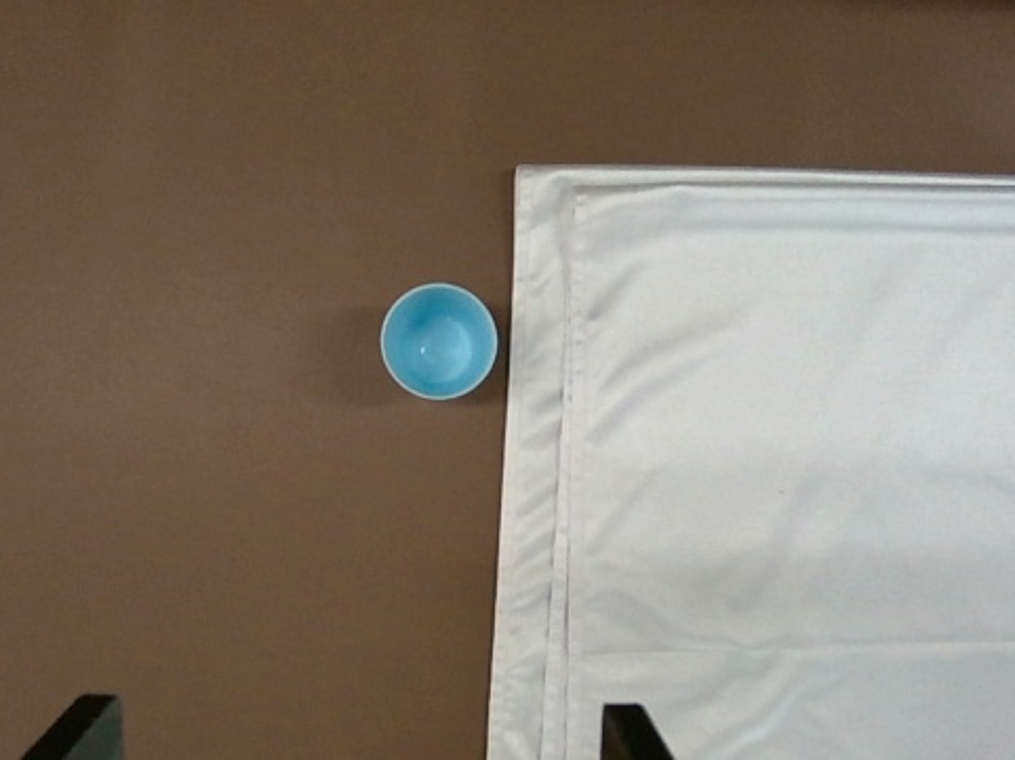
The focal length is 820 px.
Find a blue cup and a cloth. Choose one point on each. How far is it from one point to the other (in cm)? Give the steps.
Blue cup: at (439, 333), depth ≈ 60.7 cm
Cloth: at (794, 474), depth ≈ 61.9 cm
Difference in the image plane ≈ 29.1 cm
Depth difference = 61.9 - 60.7 = 1.2 cm
Distance = √(difference in the image plane² + depth difference²) = √(29.1² + 1.2²) = 29.1 cm
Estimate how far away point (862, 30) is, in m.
0.610
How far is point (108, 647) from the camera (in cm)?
63.4
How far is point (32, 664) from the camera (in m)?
0.635
